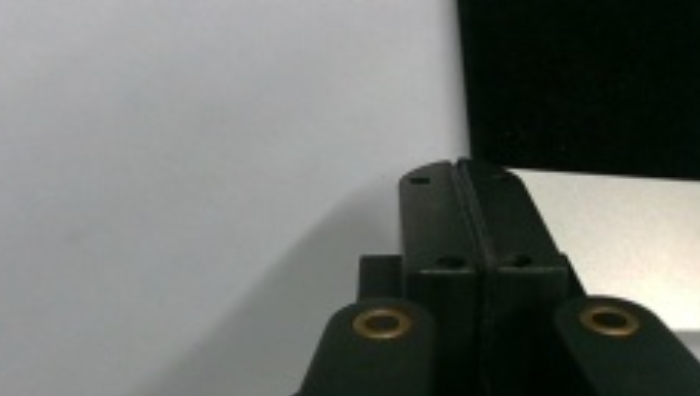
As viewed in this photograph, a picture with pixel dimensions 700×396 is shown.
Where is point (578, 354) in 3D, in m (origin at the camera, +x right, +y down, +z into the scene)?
(0.023, 0.016, 0.065)

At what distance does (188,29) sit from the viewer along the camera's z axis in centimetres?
13.9

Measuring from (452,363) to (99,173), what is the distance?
3.02 inches

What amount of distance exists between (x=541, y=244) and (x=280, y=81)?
2.89 inches

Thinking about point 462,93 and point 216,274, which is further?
point 462,93

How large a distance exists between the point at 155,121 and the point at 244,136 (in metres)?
0.016

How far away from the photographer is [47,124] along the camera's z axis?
0.126m

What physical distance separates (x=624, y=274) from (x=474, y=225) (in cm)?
5.1

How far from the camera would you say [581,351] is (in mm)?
66

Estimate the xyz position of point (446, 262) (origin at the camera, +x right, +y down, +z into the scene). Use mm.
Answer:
(12, 8, 80)

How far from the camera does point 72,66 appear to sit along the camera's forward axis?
13.1 cm

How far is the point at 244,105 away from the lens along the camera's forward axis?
134 mm

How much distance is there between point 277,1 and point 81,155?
51mm

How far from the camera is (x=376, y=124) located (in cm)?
13.7

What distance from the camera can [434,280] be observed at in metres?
0.077

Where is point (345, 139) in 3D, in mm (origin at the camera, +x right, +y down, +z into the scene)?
(-1, -11, 134)

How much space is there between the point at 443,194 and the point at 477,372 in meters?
0.029

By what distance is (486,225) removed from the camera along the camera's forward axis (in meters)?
0.087

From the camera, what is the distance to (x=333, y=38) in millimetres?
144
